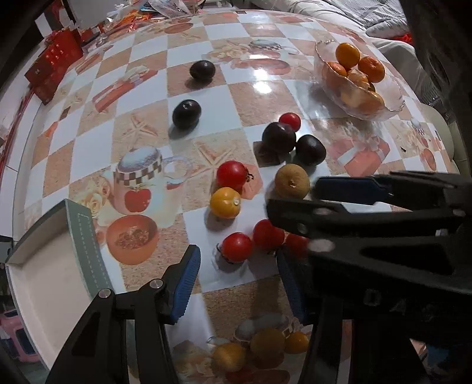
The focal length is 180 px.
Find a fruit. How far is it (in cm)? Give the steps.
Position in the image: (225, 201)
Endpoints: (209, 202), (240, 202)
Size in the image = 240 - 209 = 31 px
Real size ≈ 2.0 cm
Depth = focal length × real size / size in the image = 180 × 2.0 / 31 = 11.6 cm
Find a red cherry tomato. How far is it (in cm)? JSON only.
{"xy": [292, 119], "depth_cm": 13.9}
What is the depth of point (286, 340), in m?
0.106
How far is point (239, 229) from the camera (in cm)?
13.3
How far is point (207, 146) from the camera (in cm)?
14.8
